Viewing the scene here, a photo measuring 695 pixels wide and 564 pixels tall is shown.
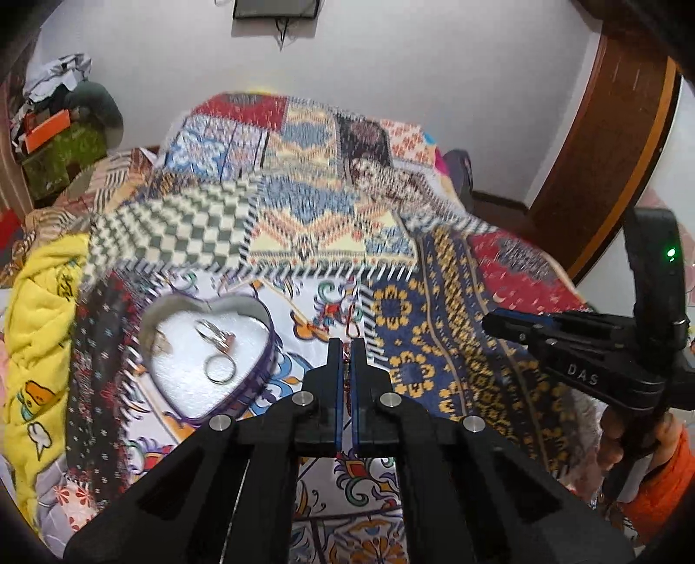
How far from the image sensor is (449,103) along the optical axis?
1.218 m

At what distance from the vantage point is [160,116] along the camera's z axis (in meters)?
0.980

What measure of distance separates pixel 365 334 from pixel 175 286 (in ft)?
0.569

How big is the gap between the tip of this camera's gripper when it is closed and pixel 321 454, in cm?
6.8

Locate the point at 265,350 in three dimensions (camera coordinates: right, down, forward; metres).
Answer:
(-0.052, 0.044, 0.156)

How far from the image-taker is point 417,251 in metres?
0.271

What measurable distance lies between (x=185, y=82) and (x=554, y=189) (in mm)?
2498

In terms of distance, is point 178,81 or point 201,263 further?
point 178,81

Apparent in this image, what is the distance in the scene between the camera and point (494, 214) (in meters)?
1.710

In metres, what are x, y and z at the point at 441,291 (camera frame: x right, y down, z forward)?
(0.096, 0.013, 0.266)

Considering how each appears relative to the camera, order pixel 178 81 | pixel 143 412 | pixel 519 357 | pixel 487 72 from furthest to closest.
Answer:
pixel 487 72, pixel 178 81, pixel 519 357, pixel 143 412

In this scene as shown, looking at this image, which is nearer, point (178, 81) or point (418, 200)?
point (418, 200)

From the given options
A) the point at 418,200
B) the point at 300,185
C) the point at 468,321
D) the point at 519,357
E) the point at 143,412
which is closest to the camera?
the point at 143,412

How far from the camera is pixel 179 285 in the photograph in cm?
20.1

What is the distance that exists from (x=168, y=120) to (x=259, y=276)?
148.2 centimetres

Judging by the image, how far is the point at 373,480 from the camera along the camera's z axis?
136mm

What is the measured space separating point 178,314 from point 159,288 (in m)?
0.051

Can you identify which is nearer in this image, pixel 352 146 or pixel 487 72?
pixel 352 146

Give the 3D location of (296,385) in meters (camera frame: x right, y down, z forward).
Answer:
(-0.037, 0.075, 0.177)

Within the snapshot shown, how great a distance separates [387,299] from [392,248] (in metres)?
0.053

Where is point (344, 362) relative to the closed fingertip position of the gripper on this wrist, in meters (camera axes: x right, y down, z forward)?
(-0.001, -0.001, -0.024)

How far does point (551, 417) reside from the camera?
0.157 m

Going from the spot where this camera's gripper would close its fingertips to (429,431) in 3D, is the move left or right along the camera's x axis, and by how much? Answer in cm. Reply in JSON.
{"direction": "right", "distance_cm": 2.2}

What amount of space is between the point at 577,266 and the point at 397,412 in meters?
1.334

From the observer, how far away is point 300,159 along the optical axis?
0.528 meters

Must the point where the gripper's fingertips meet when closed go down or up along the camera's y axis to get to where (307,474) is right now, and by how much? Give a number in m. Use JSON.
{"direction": "down", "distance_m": 0.084}

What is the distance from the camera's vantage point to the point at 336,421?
2.80 inches
